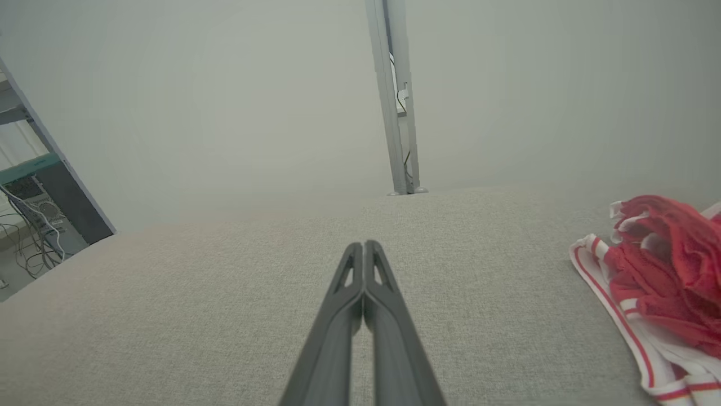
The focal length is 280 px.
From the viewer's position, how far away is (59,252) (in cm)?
117.2

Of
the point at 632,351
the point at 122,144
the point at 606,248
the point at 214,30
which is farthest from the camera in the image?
the point at 122,144

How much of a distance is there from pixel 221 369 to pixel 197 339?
0.171 feet

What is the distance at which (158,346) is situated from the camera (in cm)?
25.9

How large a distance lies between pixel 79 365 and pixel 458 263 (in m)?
0.387

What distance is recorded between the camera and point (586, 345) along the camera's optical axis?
0.175 metres

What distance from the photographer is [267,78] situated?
2.096 ft

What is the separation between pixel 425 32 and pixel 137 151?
32.11 inches

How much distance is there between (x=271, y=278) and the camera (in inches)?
12.14

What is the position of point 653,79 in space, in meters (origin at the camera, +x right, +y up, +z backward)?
(0.597, 0.299, -0.532)

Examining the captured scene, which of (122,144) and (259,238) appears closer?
(259,238)

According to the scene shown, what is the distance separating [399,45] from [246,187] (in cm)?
53.1

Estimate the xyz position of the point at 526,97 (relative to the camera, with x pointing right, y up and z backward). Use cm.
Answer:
(36.0, 27.9, -59.5)

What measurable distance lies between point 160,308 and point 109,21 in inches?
28.79

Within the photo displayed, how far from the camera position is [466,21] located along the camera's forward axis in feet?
1.792

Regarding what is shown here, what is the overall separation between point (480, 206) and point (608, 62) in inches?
19.31

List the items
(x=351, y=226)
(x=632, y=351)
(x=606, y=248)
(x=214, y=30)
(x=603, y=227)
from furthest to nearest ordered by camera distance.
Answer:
(x=214, y=30) > (x=351, y=226) > (x=603, y=227) > (x=606, y=248) > (x=632, y=351)

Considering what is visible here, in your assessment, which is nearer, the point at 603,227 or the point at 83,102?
the point at 603,227

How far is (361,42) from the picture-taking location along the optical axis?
583 millimetres

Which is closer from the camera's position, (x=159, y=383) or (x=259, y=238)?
(x=159, y=383)

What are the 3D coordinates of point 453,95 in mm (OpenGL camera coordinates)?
(207, 293, -618)

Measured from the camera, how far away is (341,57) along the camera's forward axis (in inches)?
23.71

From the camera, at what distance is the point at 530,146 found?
2.110ft
